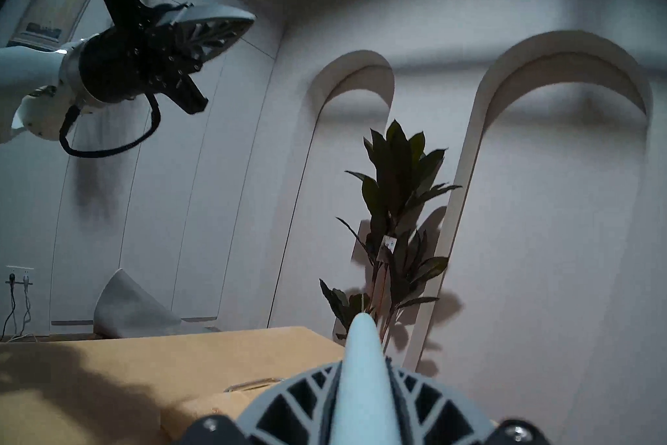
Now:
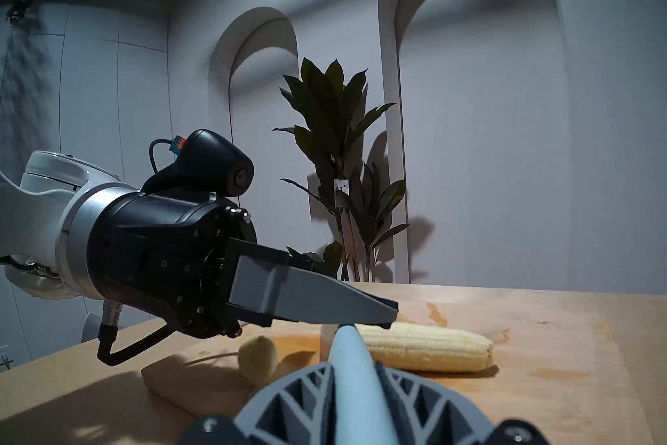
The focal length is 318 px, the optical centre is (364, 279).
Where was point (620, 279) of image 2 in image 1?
[621, 423]
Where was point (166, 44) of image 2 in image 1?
[276, 51]
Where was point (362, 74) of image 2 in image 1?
[441, 151]
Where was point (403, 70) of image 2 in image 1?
[480, 156]
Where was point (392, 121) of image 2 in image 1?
[455, 201]
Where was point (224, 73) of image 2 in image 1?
[319, 99]
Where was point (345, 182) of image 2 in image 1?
[393, 240]
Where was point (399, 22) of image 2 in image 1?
[492, 109]
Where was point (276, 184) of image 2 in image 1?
[330, 220]
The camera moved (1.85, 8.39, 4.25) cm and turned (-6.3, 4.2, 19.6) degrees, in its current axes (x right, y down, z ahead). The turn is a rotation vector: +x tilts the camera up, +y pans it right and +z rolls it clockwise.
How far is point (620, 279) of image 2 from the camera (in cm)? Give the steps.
In image 1: (621, 423)
Lens distortion: too large to triangulate
Depth by eye: about 112.9 cm
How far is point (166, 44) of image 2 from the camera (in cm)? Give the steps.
In image 1: (276, 51)
Lens distortion: too large to triangulate
Depth by eye: about 202.8 cm
